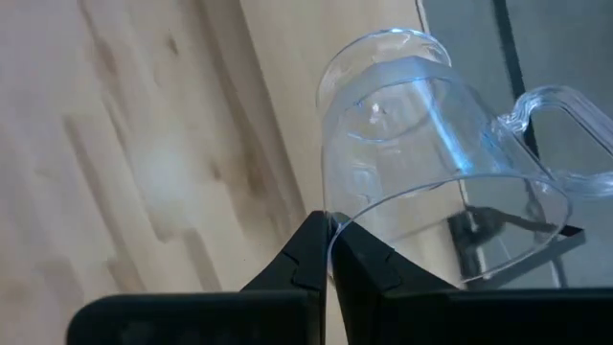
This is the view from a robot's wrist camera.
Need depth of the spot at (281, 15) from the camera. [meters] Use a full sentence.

The spot at (281, 15) has a depth from the camera of 0.319m.

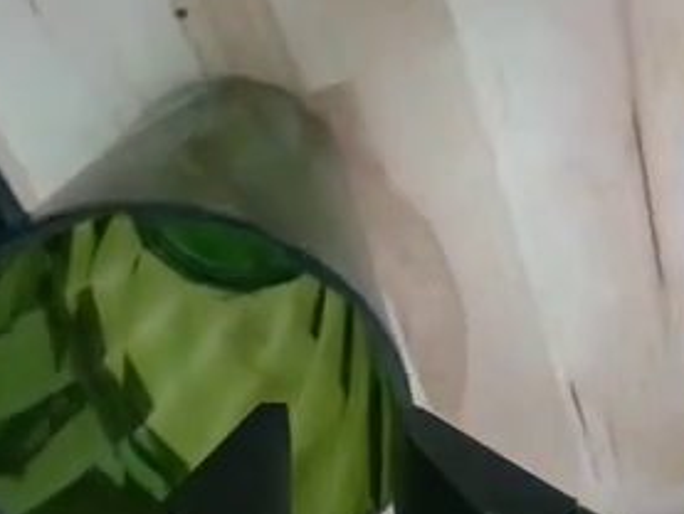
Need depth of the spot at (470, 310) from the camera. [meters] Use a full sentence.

The spot at (470, 310) has a depth from the camera of 0.258m.

